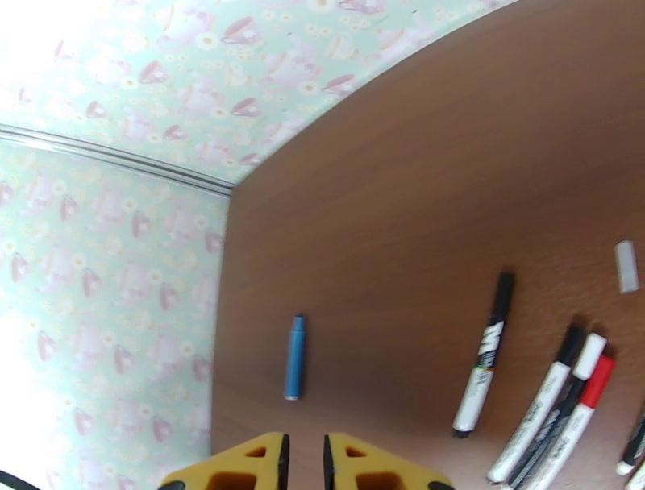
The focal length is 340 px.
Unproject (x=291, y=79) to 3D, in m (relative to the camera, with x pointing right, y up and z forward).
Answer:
(-0.038, 0.326, 0.510)

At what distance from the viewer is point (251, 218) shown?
27.08 inches

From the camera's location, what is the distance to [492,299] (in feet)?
0.867

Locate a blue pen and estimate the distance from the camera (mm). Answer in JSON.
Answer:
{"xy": [294, 358], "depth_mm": 457}

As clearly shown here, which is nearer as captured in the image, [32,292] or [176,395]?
[32,292]

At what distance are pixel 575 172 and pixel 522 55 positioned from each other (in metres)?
0.156

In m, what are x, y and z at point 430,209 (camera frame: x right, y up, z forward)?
(0.121, 0.064, 0.337)

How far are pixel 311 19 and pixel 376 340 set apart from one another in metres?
0.441

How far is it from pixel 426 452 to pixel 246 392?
0.377 metres

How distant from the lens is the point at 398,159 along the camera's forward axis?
385 mm

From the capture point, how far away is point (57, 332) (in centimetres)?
57.1

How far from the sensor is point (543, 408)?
0.192m

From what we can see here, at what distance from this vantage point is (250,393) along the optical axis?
564mm

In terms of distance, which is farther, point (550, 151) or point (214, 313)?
point (214, 313)

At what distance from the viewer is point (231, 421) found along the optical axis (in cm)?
60.5

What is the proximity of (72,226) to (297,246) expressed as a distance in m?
0.542

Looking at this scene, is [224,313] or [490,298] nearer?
[490,298]

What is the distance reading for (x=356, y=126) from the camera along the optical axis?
46.4 cm
